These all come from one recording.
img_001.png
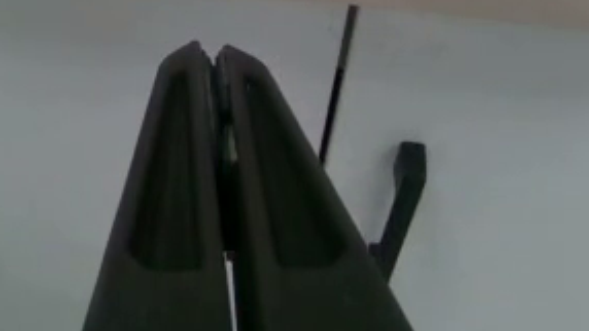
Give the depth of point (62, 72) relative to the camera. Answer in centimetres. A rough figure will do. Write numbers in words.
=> thirty-four centimetres
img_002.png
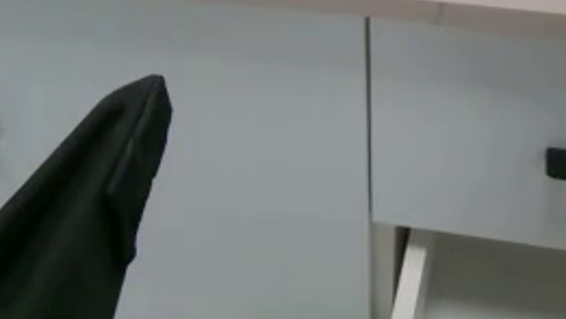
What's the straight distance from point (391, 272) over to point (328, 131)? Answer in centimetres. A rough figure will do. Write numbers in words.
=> eighteen centimetres
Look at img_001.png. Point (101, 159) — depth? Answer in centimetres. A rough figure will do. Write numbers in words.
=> thirty-eight centimetres
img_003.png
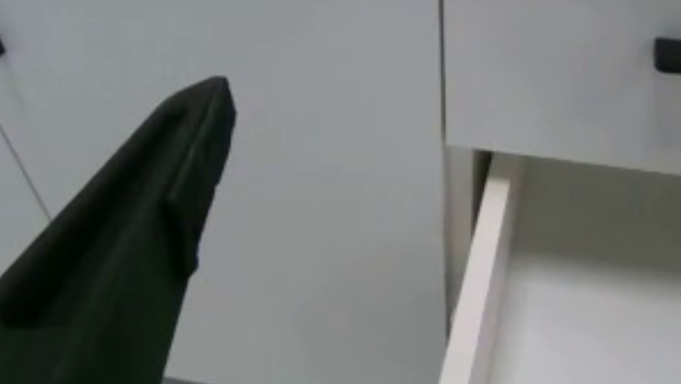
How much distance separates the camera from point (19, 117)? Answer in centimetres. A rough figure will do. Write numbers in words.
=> sixty-six centimetres
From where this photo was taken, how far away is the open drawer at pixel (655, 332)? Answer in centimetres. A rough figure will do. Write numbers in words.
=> sixty-one centimetres
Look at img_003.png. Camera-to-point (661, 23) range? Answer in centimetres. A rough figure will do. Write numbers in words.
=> forty-two centimetres
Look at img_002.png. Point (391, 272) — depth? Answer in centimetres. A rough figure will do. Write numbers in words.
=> sixty-six centimetres
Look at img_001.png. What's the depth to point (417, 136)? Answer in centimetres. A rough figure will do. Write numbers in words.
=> thirty-six centimetres
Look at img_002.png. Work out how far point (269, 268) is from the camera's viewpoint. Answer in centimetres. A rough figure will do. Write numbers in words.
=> sixty-nine centimetres
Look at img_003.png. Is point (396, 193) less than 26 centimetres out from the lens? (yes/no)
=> no
